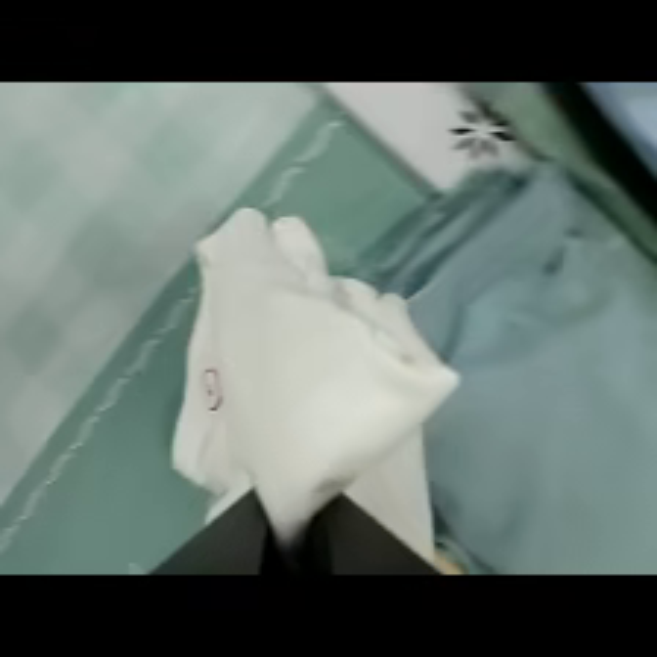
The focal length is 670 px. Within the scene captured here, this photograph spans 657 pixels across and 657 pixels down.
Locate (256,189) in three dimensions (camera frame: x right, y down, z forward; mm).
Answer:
(-20, -121, 461)

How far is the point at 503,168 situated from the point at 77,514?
383mm

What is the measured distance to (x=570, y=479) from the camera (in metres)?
0.415

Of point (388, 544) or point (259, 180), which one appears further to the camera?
point (259, 180)

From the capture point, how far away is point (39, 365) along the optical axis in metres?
0.509

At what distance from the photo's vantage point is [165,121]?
478mm

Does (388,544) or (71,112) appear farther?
(71,112)

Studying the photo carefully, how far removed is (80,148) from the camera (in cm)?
49.6

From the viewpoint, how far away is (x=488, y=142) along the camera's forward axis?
424mm

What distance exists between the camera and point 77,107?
49.5 cm

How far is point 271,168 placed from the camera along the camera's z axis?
0.459 metres

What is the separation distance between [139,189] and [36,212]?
0.283 feet

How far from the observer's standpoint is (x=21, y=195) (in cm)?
51.0

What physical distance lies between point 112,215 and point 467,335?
0.869 ft

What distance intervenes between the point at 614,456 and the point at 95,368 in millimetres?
355

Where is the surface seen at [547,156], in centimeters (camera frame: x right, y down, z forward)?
(16.1, -12.9, 41.6)

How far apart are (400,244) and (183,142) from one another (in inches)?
6.74

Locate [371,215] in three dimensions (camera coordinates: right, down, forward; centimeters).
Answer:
(5.6, -9.8, 44.1)

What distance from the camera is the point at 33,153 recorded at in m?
0.505

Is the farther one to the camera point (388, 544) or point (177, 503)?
point (177, 503)

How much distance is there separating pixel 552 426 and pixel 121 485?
0.299 metres
